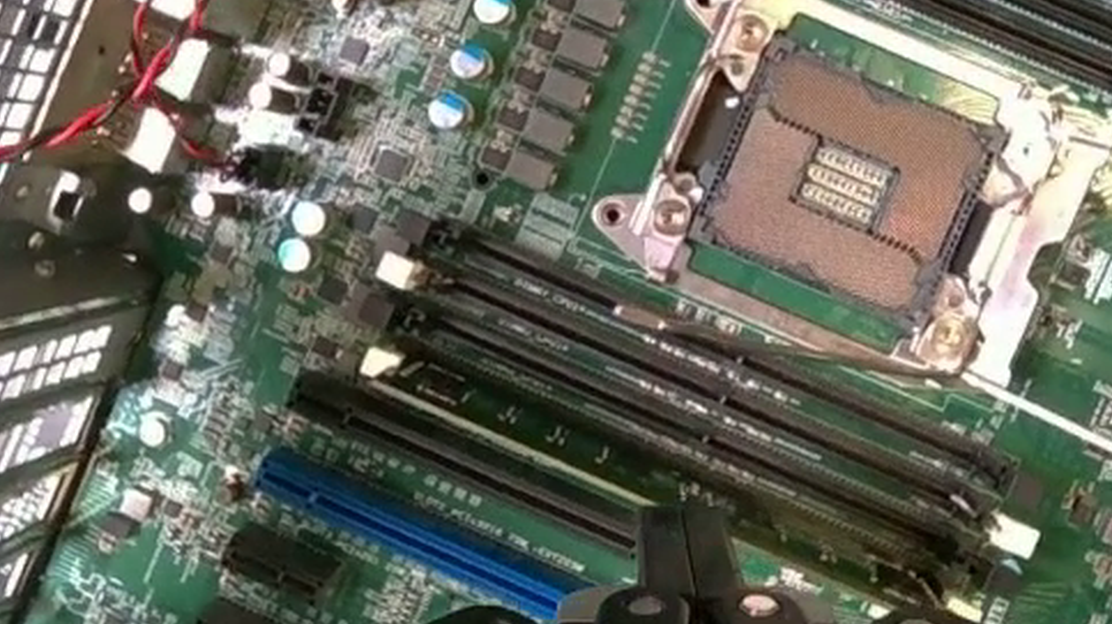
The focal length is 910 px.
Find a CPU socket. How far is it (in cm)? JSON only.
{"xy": [912, 210], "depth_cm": 21.2}
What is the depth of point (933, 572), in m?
0.207
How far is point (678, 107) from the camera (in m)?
0.216
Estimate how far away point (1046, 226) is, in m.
0.202
